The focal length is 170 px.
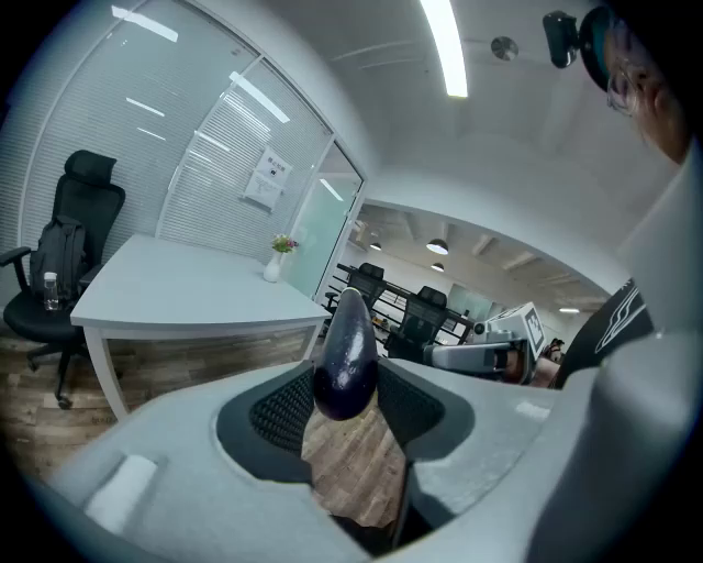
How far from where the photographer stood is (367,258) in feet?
20.384

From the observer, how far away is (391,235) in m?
5.829

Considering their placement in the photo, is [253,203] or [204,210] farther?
[253,203]

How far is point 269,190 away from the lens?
4.432 feet

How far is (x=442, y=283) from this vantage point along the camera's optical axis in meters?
5.807

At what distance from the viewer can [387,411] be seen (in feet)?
0.283

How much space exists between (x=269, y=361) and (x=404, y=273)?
535.3cm

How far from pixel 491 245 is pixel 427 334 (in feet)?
17.910

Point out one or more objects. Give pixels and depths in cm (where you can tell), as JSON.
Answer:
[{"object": "grey table", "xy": [165, 289]}, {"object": "eggplant", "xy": [345, 357], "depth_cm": 9.9}]

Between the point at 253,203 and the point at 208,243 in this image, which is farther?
the point at 253,203

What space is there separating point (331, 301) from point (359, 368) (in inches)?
81.07

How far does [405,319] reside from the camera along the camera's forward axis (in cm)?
188.8

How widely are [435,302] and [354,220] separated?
175.1 cm

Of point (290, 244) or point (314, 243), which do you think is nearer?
point (290, 244)

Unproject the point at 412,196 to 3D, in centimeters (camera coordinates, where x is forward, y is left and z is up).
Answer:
(228.1, -93.7, 127.6)

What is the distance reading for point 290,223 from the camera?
1.691 m

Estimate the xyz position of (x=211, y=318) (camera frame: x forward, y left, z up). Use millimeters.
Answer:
(415, 429, -118)

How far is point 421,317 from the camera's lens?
1848mm
